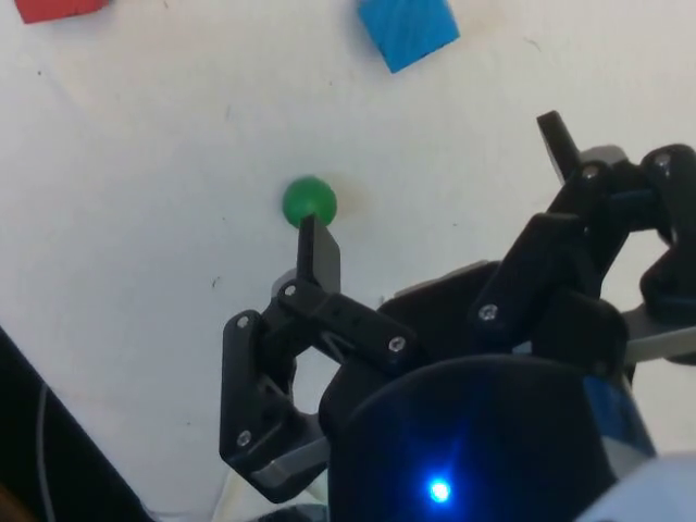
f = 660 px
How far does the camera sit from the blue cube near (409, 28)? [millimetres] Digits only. 415
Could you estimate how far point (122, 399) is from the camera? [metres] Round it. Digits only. 0.72
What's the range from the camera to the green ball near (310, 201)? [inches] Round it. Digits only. 20
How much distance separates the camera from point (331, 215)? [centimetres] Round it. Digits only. 53
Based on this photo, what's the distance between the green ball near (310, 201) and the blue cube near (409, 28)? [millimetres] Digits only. 156
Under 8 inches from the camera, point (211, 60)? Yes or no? no
